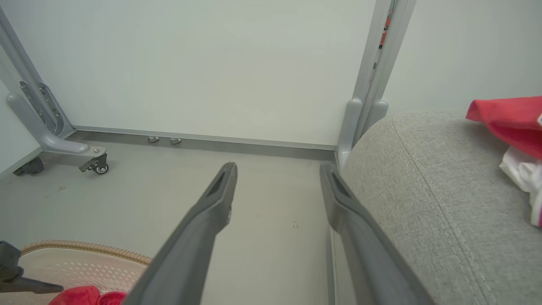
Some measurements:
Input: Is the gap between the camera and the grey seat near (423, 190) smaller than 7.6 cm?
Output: No.
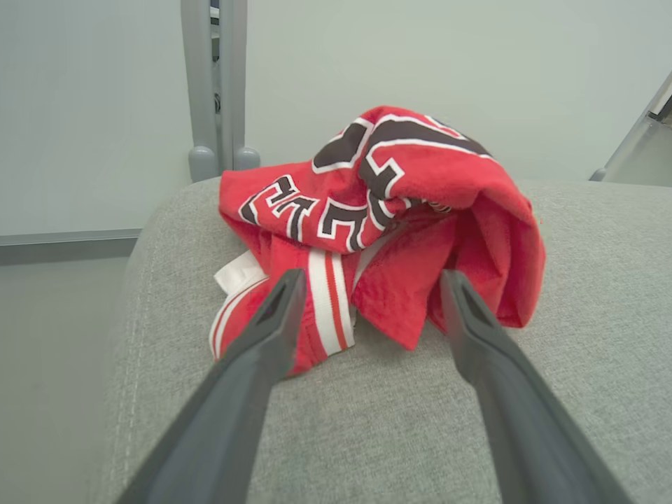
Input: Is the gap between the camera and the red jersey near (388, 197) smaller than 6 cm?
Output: No.
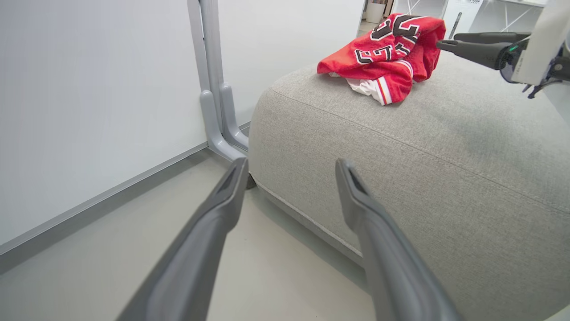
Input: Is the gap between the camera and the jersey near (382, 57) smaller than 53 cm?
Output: Yes.
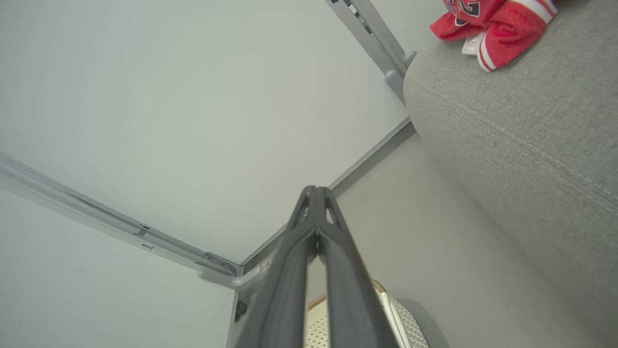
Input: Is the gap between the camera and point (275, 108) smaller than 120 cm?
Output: Yes.
